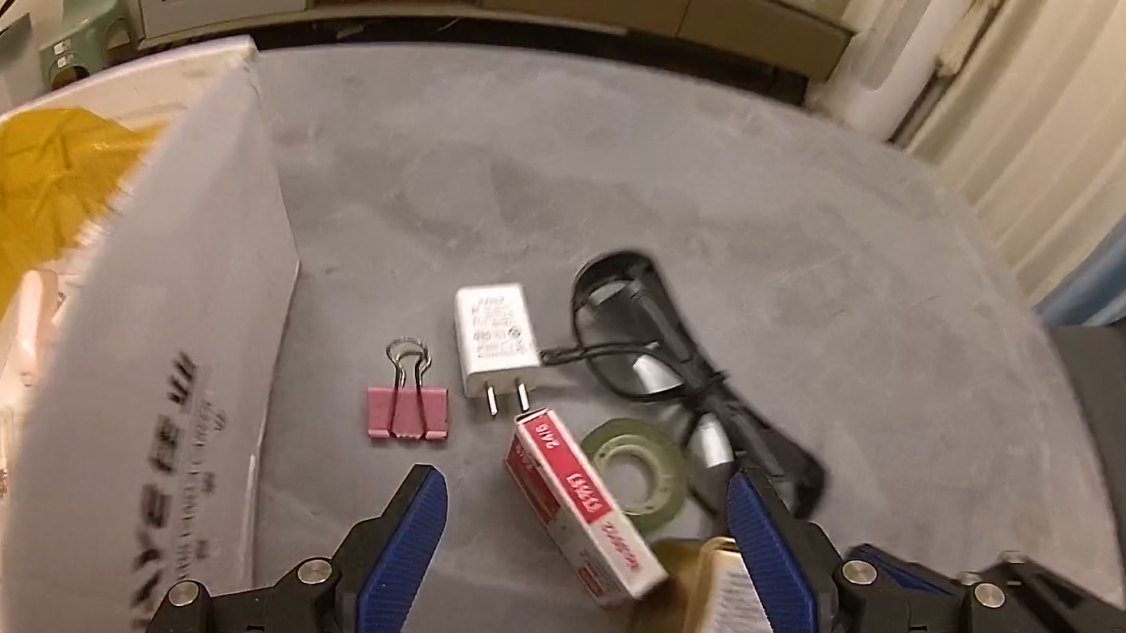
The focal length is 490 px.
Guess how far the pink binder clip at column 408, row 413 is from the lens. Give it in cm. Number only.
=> 18.1
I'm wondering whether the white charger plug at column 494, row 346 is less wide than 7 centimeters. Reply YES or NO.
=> YES
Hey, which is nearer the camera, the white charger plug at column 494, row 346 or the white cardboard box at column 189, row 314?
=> white cardboard box
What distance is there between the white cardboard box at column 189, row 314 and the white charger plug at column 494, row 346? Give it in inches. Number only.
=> 4.6
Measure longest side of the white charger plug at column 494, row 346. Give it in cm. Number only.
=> 4.7
